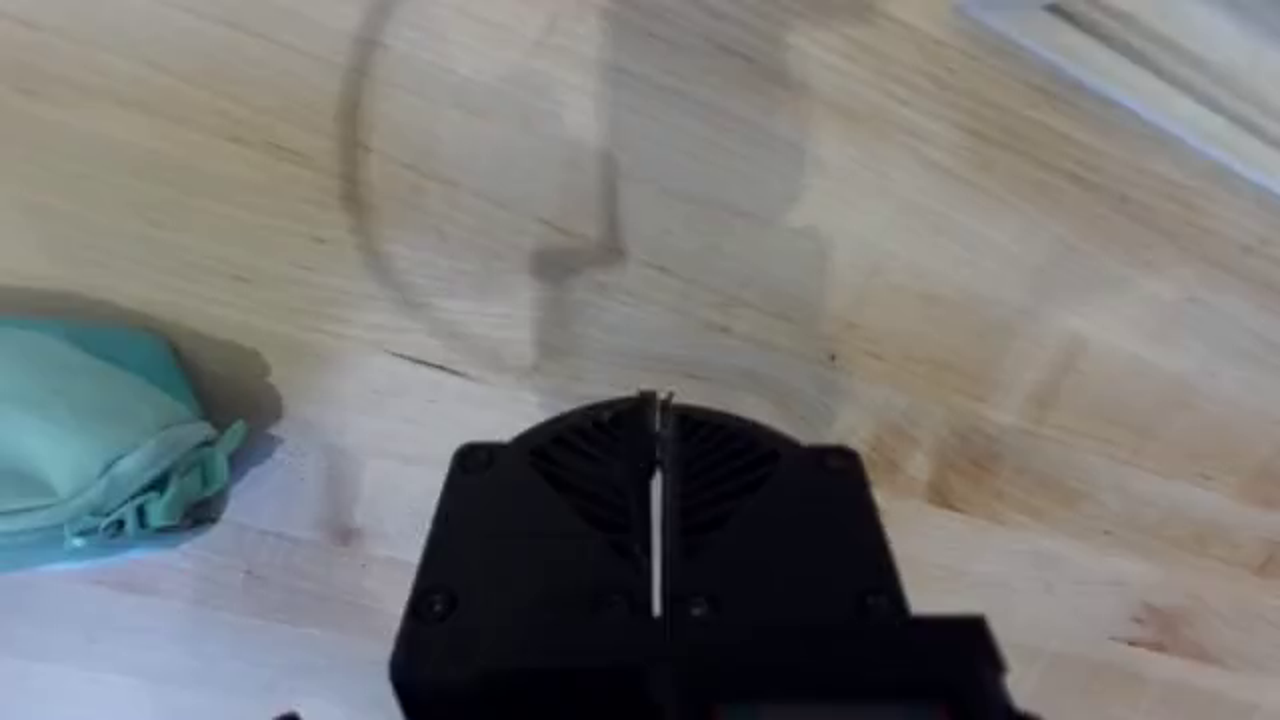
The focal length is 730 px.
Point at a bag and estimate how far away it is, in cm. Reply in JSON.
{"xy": [113, 451], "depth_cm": 22.6}
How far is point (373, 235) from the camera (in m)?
0.251
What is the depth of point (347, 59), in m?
0.229
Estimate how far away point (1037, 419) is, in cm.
31.2
